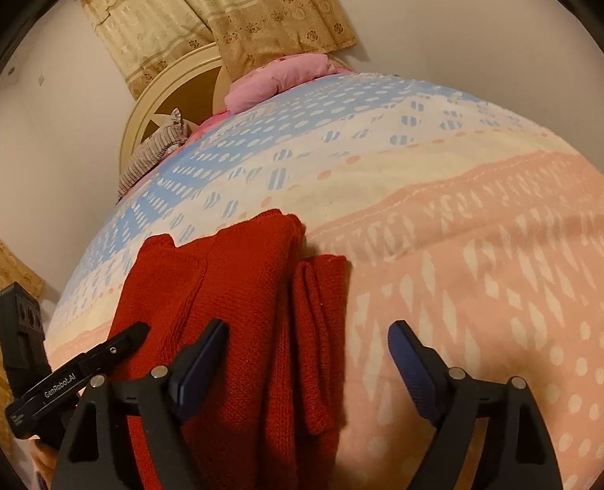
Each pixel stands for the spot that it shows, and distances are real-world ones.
direct distance the spot at pixel (129, 162)–the spot at pixel (445, 370) = 1.741 m
the spot at pixel (445, 370)/the spot at pixel (361, 66) farther from lens = The spot at pixel (361, 66)
farther-by the spot at pixel (324, 188) vs the spot at pixel (465, 240) = 0.095 m
